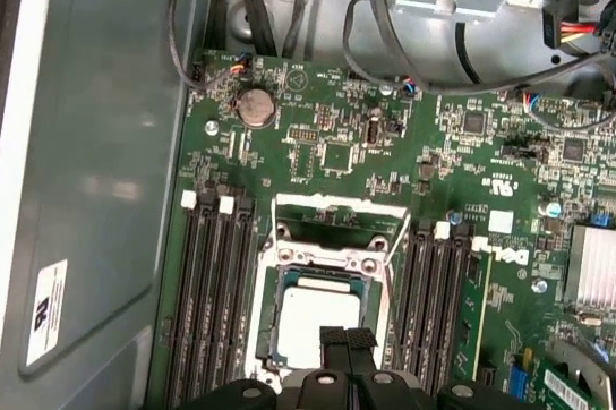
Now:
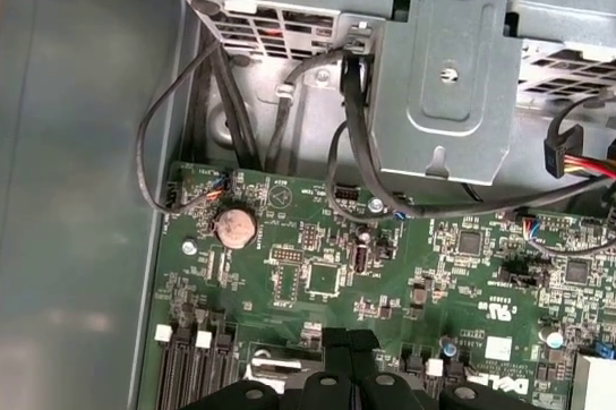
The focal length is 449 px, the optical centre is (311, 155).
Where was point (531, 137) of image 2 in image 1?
[531, 31]
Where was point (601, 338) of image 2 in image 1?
[596, 212]
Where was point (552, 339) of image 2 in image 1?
[551, 208]
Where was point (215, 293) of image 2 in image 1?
[236, 171]
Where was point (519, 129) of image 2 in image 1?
[519, 24]
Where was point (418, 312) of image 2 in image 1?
[426, 187]
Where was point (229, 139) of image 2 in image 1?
[248, 33]
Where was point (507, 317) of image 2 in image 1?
[509, 192]
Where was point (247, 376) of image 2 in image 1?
[266, 248]
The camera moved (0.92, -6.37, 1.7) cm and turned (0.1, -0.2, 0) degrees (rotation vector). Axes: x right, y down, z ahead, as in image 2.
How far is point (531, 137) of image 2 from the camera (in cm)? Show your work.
In image 1: (531, 31)
Lens distortion: small
With the camera's turn undone = (531, 31) rotated by (-0.1, 0.2, 0) degrees = (533, 32)
Disparity in y = 32 - 137 = -105 px
Pixels from centre = 32 - 155 = -123 px
Depth = (focal length * move down - pixels from centre * move ahead) / disparity = (449 * (-6.37) - (-123) * 1.7) / (-105) = (-2860.13 - (-209.1)) / (-105) = -2651.03 / (-105) = 25.2 cm
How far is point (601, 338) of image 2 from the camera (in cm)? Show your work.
In image 1: (596, 212)
Lens distortion: small
With the camera's turn undone = (596, 212) rotated by (-0.1, 0.2, 0) degrees = (598, 213)
Disparity in y = 213 - 338 = -125 px
Pixels from centre = 213 - 155 = 58 px
Depth = (focal length * move down - pixels from centre * move ahead) / disparity = (449 * (-6.37) - 58 * 1.7) / (-125) = (-2860.13 - 98.6) / (-125) = -2958.73 / (-125) = 23.7 cm
